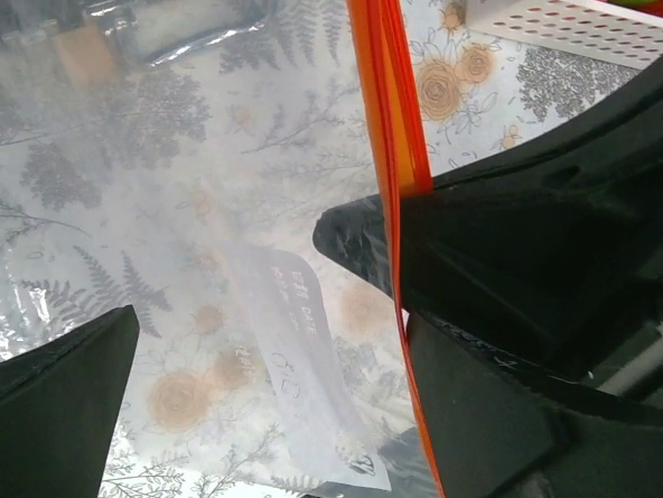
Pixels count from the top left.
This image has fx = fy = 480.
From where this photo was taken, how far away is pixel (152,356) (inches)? Around 11.7 in.
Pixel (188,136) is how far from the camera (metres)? Around 0.298 m.
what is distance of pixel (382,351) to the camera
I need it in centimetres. Around 37.1 cm.
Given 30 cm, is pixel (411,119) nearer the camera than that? Yes.
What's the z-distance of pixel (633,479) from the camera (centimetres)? Around 5.9 cm.
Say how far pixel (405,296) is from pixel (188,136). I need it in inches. Around 7.9 in.
